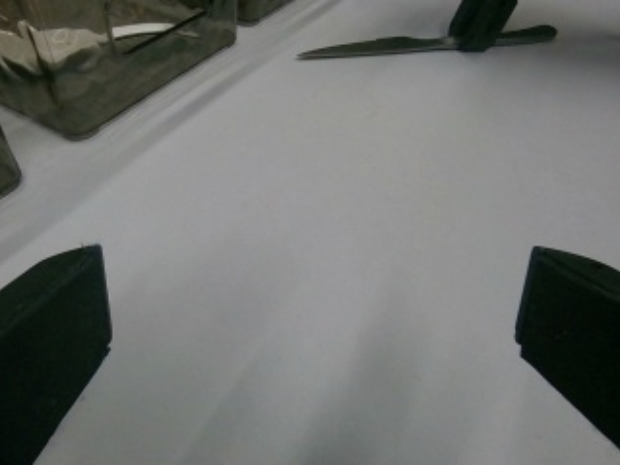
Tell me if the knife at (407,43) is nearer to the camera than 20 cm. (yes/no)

No

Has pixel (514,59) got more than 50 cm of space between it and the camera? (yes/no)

No

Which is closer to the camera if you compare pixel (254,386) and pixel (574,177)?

pixel (254,386)

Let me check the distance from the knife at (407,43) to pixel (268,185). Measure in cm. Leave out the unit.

19

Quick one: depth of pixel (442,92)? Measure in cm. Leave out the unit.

28

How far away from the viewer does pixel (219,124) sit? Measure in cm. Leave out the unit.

23

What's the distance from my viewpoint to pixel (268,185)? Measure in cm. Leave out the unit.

20

